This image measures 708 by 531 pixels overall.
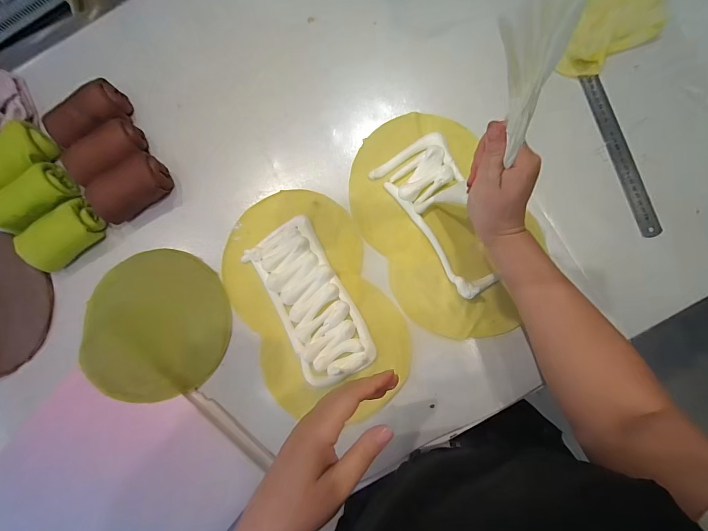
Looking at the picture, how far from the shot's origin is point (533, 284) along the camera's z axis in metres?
0.345

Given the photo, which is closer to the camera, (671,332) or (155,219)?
(155,219)

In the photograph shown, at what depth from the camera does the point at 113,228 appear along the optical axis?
1.698 ft

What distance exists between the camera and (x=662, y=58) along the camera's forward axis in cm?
46.6

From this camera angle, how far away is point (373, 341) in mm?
465

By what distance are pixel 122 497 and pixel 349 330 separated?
367 mm

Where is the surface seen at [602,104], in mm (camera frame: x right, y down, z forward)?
(340, -220, 474)

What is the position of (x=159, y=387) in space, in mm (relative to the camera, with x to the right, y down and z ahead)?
(-259, 163, 461)

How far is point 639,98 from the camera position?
1.550 ft

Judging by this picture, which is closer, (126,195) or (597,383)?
(597,383)

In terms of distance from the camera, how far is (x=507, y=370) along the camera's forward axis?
45.2 cm

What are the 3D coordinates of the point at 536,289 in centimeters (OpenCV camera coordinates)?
(18.0, 2.4, 34.4)

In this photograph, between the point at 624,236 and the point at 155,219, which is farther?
the point at 155,219

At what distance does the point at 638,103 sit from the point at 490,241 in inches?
13.18

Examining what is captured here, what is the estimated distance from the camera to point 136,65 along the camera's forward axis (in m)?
0.531

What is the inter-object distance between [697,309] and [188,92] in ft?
6.168

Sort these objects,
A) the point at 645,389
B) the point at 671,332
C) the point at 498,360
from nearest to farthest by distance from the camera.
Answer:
the point at 645,389 < the point at 498,360 < the point at 671,332

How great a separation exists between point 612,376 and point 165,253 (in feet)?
1.780

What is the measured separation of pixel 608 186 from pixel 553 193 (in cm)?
6.5

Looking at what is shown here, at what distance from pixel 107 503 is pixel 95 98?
541 mm

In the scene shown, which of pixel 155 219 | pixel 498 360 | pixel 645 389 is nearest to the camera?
pixel 645 389

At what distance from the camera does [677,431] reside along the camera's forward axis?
266 mm

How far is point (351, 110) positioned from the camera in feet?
1.841
